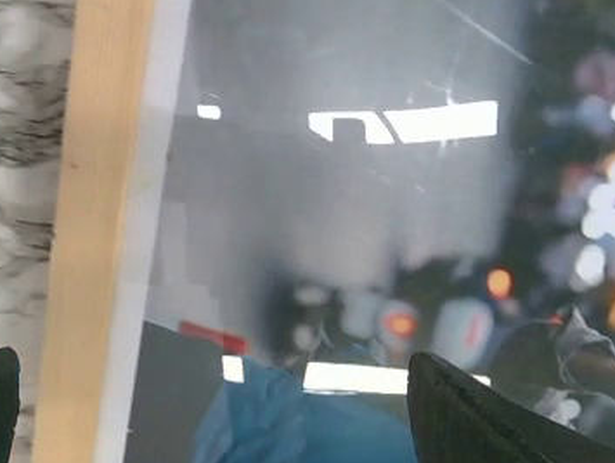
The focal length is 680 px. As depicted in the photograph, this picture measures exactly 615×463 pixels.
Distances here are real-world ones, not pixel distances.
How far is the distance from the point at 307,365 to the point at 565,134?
0.111 meters

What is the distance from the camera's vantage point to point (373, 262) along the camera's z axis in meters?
0.227

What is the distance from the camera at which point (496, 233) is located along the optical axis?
0.229m

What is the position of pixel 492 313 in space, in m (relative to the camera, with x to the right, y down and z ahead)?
(0.062, 0.028, 0.235)

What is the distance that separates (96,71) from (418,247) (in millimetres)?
115

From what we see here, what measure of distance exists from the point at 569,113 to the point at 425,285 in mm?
70

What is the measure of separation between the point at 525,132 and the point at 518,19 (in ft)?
0.111

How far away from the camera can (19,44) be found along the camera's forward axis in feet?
0.676

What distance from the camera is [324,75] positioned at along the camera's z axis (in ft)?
0.700

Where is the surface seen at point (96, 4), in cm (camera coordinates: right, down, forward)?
(-6.1, -6.5, 19.6)

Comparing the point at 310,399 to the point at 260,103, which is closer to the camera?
the point at 260,103

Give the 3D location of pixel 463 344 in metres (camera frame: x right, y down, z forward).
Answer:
(0.053, 0.039, 0.236)

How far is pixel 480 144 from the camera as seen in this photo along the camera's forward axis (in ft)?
0.730

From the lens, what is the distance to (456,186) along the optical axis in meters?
0.224

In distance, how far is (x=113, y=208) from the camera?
208mm

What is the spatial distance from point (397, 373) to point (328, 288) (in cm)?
4.0

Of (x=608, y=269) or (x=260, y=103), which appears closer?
(x=260, y=103)

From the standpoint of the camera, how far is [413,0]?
211mm

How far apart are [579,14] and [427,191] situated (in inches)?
2.70

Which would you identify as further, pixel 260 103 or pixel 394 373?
pixel 394 373

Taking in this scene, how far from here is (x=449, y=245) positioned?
228mm
